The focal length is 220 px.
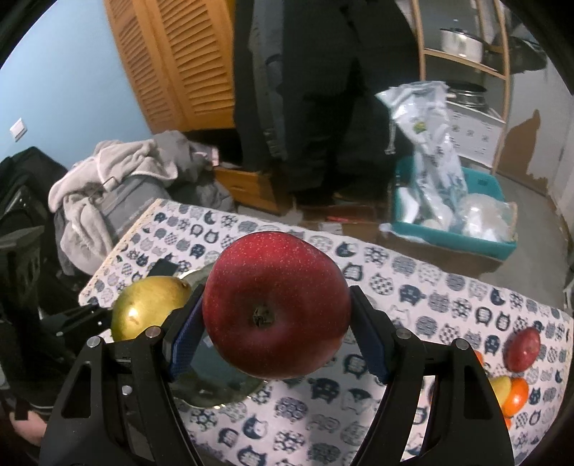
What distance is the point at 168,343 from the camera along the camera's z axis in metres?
0.067

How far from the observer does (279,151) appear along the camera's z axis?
0.592m

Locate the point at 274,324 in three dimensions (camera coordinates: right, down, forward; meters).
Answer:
(-0.001, 0.039, 0.087)

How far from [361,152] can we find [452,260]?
357 mm

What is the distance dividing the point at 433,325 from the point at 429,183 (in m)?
0.326

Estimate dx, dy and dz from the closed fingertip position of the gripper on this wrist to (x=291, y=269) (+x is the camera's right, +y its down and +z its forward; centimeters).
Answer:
(0.5, -2.1, -3.9)

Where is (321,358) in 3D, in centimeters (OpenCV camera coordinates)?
(2.0, 5.8, 8.8)

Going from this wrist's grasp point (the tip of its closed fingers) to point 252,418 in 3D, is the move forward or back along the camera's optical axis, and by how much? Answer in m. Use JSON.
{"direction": "forward", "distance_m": 0.079}

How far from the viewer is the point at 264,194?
90.8 cm

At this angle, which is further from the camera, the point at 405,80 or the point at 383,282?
the point at 405,80

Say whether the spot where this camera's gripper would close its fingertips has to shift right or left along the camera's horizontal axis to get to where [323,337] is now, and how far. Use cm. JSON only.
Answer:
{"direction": "right", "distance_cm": 1.8}

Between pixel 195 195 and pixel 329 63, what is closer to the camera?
pixel 329 63

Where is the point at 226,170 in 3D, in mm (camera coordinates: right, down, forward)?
(-229, -277, 946)

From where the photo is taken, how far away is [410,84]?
12.95 inches

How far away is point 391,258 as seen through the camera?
0.326 metres

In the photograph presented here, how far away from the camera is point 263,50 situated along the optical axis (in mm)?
391

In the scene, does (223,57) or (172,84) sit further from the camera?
(172,84)

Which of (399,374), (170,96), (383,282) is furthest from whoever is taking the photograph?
(170,96)

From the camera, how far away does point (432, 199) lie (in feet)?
1.380

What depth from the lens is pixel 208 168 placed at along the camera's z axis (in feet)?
3.138

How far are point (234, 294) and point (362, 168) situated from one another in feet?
1.856

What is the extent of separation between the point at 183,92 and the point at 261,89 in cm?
44.7

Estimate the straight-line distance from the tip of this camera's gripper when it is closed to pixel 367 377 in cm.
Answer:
22.0

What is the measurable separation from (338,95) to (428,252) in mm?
407

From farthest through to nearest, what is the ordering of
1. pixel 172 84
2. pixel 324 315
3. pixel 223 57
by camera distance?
pixel 172 84 → pixel 223 57 → pixel 324 315

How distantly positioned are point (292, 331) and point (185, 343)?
44 millimetres

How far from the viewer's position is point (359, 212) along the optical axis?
746 mm
